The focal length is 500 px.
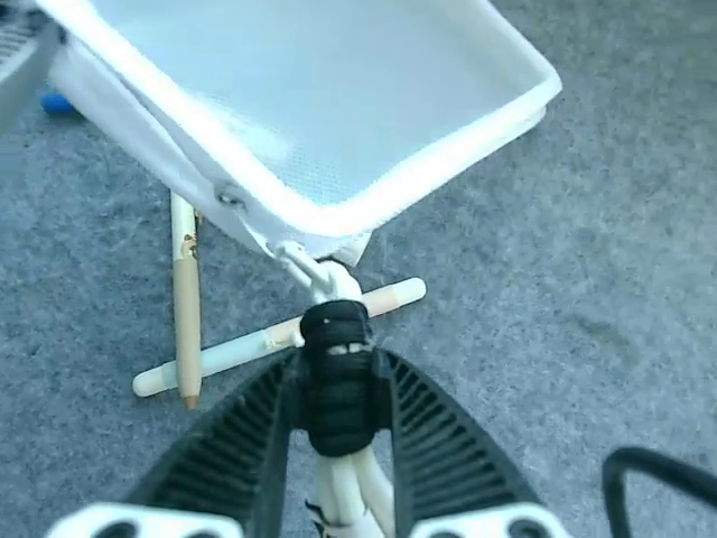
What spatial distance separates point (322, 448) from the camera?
11.8 cm

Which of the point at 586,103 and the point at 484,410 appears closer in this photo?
the point at 484,410

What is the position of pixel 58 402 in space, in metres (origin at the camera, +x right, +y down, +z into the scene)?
(-0.141, 0.060, 0.229)

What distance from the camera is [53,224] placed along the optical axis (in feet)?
0.805

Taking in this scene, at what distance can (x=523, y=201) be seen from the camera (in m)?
0.271

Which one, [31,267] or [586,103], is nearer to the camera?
[31,267]

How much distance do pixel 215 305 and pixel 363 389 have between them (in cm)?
14.5

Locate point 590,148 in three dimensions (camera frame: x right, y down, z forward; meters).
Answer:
(0.121, -0.067, 0.281)

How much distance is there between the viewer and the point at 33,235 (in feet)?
0.799

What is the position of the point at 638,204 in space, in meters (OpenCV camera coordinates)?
(0.145, -0.035, 0.277)

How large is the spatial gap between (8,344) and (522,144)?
0.274 metres

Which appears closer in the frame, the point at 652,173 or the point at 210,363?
the point at 210,363

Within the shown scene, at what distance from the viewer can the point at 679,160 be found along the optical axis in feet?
0.935

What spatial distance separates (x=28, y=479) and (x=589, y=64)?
0.354 meters

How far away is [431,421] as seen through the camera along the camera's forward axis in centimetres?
10.0

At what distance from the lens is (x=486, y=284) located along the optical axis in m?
0.259

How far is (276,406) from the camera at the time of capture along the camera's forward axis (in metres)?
0.104

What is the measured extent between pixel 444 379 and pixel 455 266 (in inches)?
2.26

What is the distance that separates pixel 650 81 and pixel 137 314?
307 millimetres

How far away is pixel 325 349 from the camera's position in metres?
0.121

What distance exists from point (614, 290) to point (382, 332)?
0.124m
